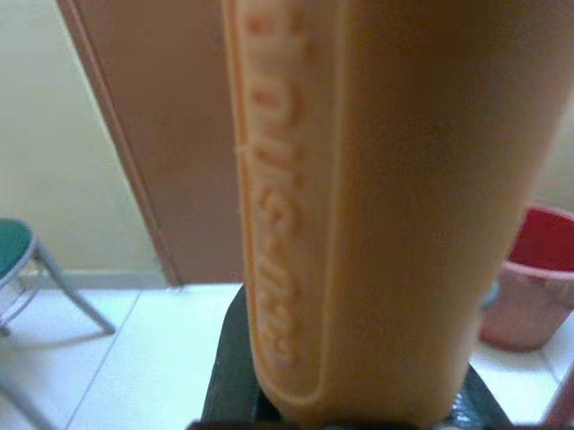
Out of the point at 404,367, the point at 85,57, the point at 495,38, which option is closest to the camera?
the point at 495,38

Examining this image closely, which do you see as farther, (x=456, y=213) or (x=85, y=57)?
(x=85, y=57)

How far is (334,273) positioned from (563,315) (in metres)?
0.971

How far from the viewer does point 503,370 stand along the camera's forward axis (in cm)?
84.0

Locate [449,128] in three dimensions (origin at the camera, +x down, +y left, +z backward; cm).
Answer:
(-1.0, -1.8, -4.1)

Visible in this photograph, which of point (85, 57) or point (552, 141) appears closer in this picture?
point (552, 141)

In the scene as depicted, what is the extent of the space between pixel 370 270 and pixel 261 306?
2.3cm

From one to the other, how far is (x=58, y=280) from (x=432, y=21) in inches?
39.75

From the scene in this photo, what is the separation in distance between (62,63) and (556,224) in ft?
3.918

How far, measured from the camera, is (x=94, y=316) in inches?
37.58

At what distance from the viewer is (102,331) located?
3.427 feet

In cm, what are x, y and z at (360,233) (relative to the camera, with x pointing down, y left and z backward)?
(0.2, -0.9, -4.8)

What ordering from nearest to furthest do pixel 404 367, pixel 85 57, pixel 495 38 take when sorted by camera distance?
pixel 495 38 → pixel 404 367 → pixel 85 57

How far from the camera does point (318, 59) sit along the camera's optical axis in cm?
4.2

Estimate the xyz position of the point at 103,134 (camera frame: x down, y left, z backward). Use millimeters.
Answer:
(-194, 451, -862)

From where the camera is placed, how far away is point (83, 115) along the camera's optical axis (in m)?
0.836

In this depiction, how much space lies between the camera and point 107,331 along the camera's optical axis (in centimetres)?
101.5

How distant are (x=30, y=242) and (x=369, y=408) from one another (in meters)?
0.920

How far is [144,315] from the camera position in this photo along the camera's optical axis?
3.540ft

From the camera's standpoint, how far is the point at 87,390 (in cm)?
89.9

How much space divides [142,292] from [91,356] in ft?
0.769

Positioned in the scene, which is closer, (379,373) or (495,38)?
(495,38)

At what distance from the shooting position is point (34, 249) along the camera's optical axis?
77.9 centimetres
